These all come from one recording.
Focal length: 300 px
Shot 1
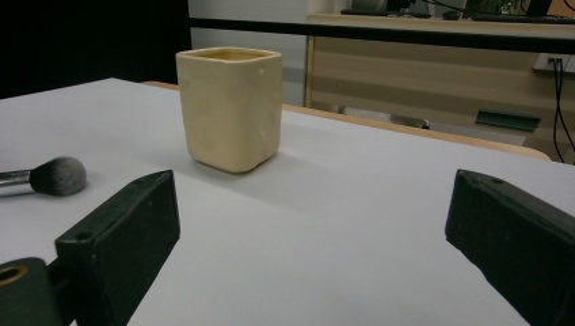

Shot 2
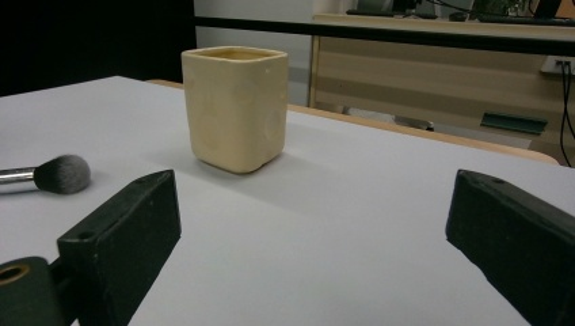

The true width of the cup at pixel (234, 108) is 9.7 centimetres.
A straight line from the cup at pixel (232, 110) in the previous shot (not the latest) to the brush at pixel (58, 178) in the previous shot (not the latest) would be 15.6 centimetres long.
